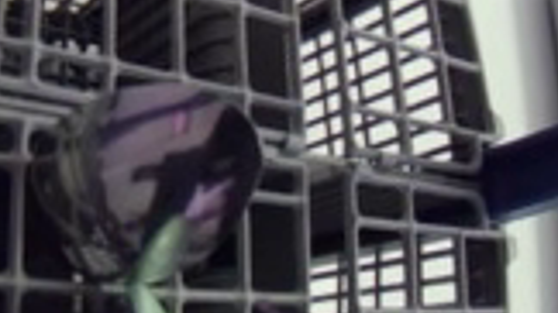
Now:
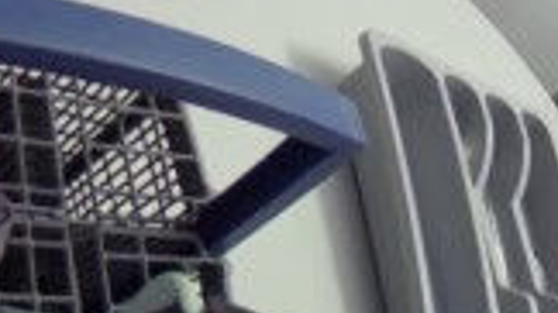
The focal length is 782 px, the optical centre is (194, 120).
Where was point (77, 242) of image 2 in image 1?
[317, 197]
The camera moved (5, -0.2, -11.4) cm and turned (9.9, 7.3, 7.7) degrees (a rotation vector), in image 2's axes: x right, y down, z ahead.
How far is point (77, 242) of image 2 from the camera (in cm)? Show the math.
Same point in image 1: (317, 197)
Lens distortion: small
With the camera's turn undone = (317, 197) rotated by (-9.9, -7.3, -7.7) degrees = (237, 324)
Parallax in x = 237 - 77 = 160 px
Pixels from centre = 237 - 194 = 43 px
Depth = (focal length × move right - pixels from centre × move ahead) / parallax = (782 × 5 - 43 × (-11.4)) / 160 = (3910 - (-490.2)) / 160 = 4400.2 / 160 = 27.5 cm
